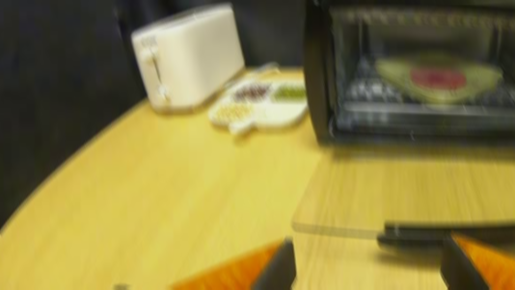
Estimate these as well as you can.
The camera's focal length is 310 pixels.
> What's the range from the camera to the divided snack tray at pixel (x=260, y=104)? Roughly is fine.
48 centimeters
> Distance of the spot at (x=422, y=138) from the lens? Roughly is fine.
31 centimeters
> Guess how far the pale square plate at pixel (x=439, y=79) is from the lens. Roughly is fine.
33 centimeters
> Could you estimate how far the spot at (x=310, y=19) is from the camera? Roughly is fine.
27 centimeters
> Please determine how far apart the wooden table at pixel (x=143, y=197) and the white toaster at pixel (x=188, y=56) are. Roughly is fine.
26 centimeters
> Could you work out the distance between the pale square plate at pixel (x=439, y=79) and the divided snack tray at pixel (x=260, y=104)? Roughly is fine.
27 centimeters
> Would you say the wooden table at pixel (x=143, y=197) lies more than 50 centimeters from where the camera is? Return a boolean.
False
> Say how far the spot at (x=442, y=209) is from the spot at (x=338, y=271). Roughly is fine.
12 centimeters
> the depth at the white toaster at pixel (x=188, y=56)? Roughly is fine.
48 centimeters
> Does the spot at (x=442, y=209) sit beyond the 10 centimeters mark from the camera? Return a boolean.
True
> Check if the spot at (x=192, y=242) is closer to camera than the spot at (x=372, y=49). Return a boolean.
True
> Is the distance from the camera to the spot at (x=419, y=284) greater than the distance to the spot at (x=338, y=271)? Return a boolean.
False
